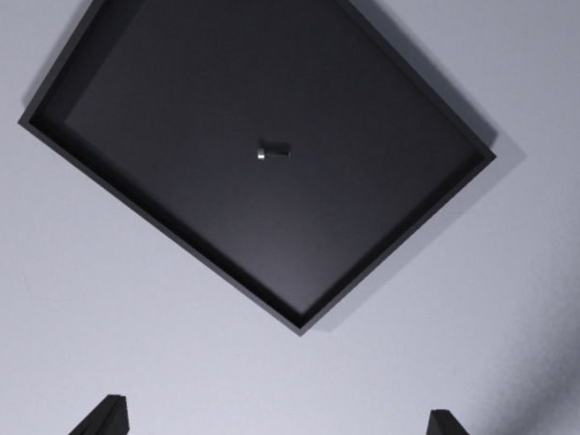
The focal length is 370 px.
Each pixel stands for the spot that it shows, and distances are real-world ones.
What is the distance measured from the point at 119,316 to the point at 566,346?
18.06 inches

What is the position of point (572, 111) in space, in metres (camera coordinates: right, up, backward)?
(0.232, 0.087, -0.308)

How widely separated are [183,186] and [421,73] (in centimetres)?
21.9

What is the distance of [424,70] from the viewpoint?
29.7 centimetres

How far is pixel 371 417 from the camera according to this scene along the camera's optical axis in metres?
0.420

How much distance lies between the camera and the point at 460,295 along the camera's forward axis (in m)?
0.366

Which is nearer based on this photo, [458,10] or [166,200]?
[458,10]

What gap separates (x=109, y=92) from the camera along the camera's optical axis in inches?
11.83

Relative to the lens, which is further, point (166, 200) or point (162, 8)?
point (166, 200)

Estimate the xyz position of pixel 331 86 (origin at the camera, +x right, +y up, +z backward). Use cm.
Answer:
(3.3, 10.5, -29.9)

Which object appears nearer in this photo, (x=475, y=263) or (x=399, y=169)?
(x=399, y=169)

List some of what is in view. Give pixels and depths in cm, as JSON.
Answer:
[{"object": "tray", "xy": [240, 89], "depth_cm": 30.0}, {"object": "bolt", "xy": [271, 154], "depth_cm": 31.0}]

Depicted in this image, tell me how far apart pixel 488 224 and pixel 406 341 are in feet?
0.470

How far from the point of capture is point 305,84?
298 mm

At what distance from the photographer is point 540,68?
29.7 cm

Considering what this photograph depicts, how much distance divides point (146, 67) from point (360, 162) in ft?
0.625

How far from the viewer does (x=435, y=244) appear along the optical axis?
1.143 ft

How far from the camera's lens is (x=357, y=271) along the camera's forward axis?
350 mm
